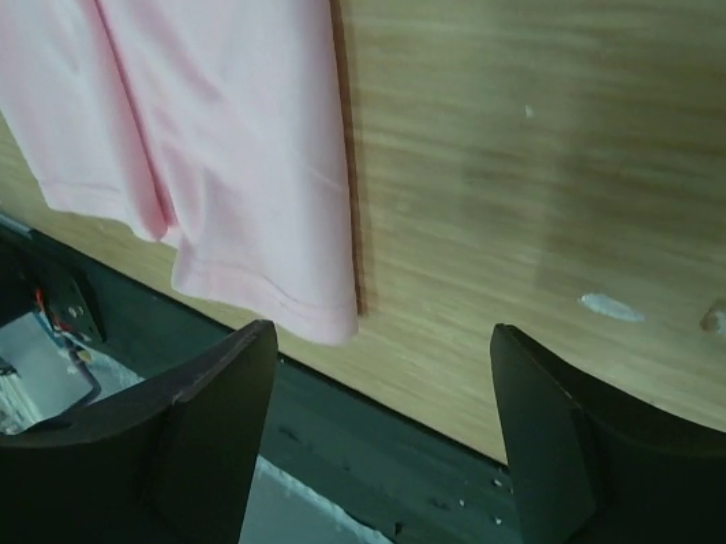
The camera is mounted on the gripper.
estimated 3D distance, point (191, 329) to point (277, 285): 13 centimetres.
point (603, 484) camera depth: 7 centimetres.
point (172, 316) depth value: 34 centimetres.
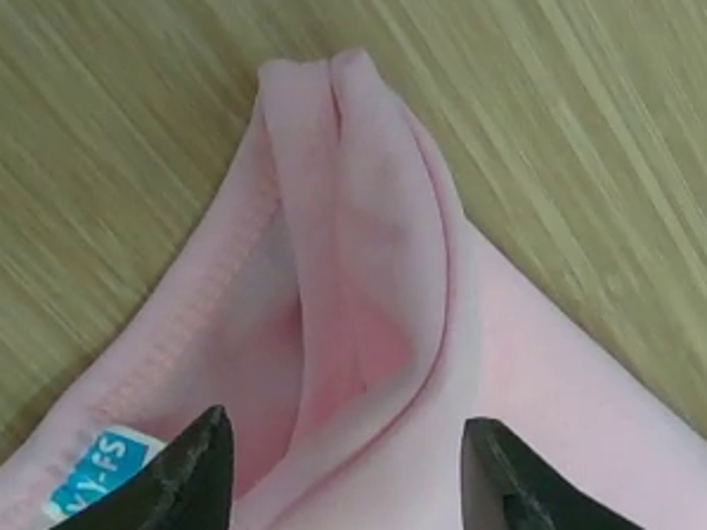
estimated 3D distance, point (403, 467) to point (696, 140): 12 centimetres.
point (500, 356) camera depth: 23 centimetres.
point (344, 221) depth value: 19 centimetres.
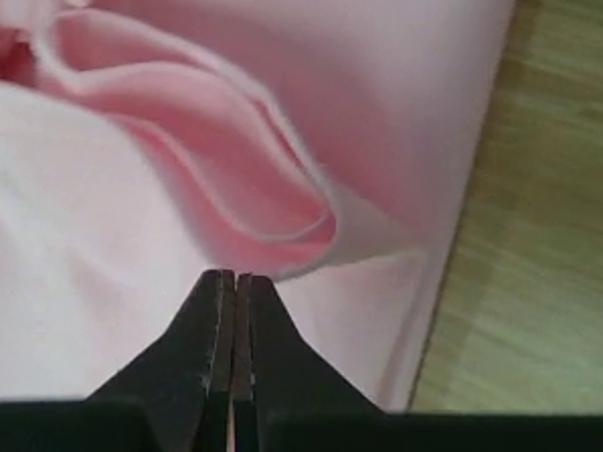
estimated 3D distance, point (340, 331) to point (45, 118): 8 centimetres.
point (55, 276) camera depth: 22 centimetres.
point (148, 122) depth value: 16 centimetres.
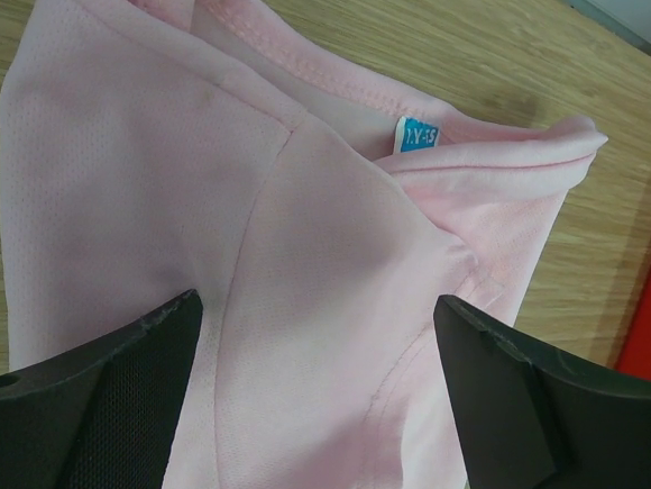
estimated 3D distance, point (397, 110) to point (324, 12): 4 centimetres.
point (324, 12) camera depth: 15 centimetres.
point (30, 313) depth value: 12 centimetres.
